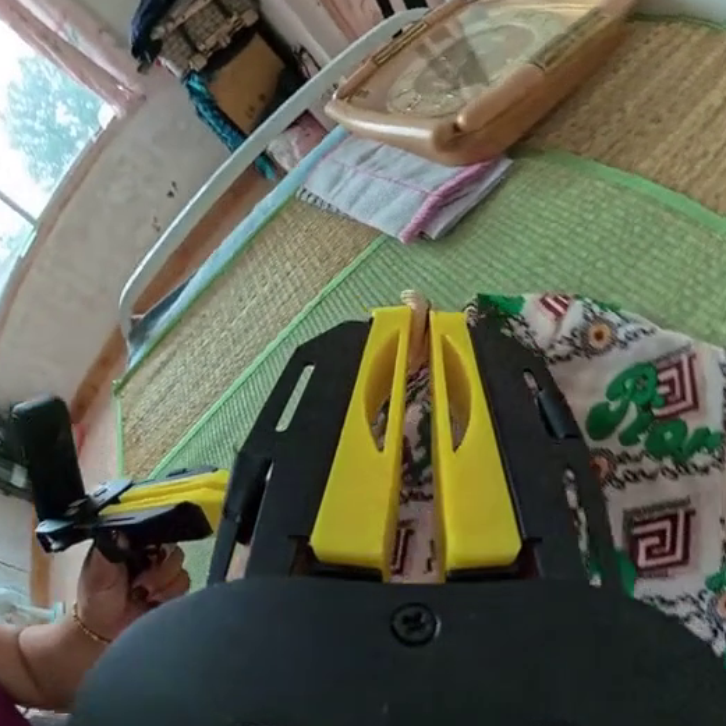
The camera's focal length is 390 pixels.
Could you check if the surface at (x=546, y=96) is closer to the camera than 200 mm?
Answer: no
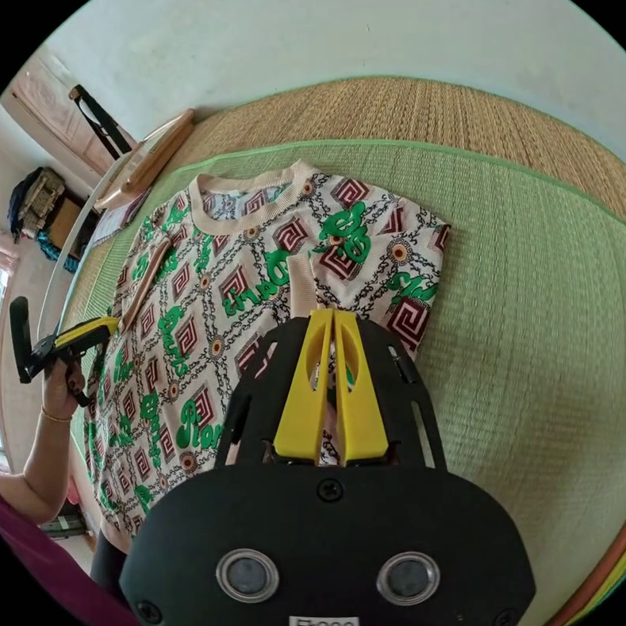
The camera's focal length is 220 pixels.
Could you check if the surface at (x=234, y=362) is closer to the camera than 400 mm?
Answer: yes
